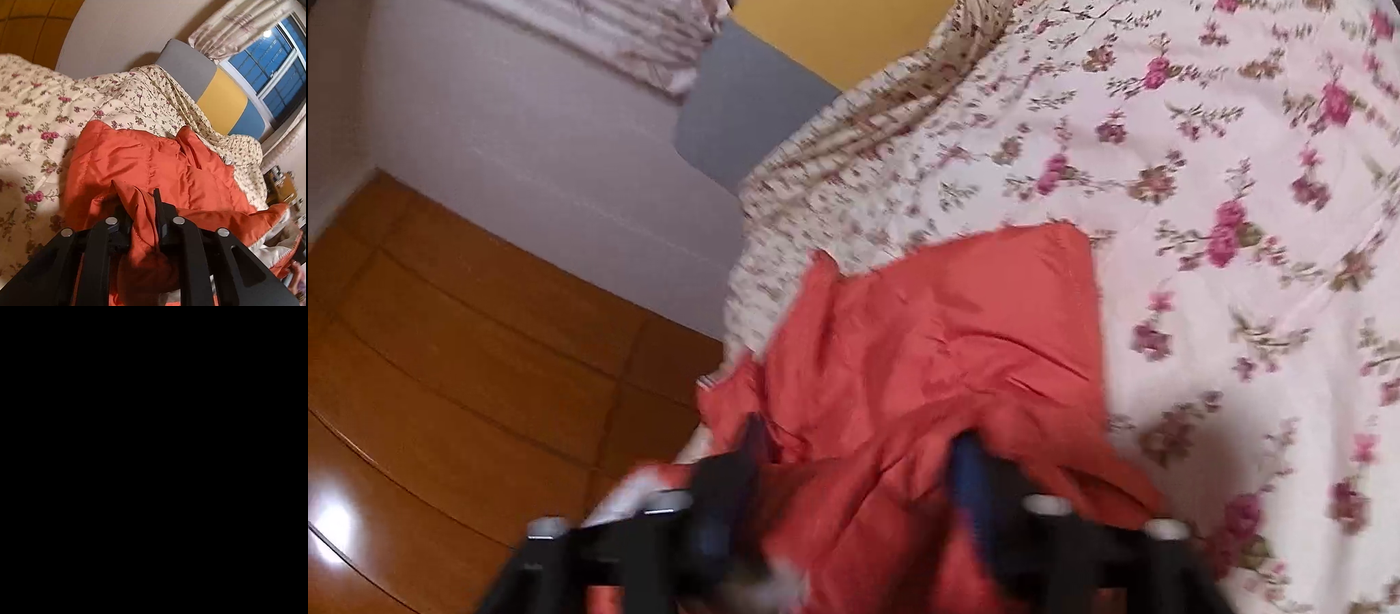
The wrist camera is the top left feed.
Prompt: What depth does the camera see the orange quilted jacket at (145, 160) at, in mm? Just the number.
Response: 187

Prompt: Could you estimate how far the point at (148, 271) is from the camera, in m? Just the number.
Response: 0.065

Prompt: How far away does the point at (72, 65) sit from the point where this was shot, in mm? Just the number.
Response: 1105

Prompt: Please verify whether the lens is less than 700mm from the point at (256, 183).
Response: Nope

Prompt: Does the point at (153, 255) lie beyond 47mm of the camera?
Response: Yep

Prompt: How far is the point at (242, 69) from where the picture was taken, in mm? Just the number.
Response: 1160

